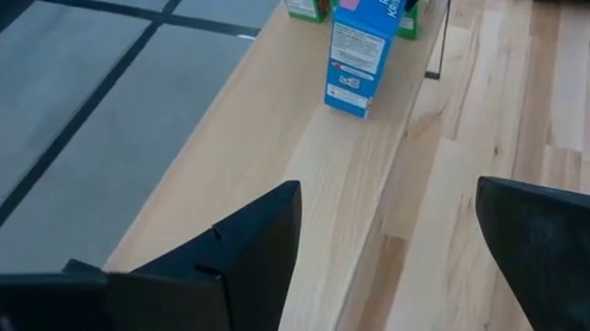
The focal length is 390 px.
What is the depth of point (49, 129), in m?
1.688
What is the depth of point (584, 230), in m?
0.066
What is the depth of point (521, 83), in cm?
55.5
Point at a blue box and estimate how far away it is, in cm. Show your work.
Location: (373, 0)
Edge pixels: (332, 23), (390, 43)
Size in pixels = sqrt((390 - 332)**2 + (43 - 23)**2) = 61 px
Real size ~ 4.4 cm
Depth = focal length * real size / size in pixels = 390 * 4.4 / 61 = 28.1 cm
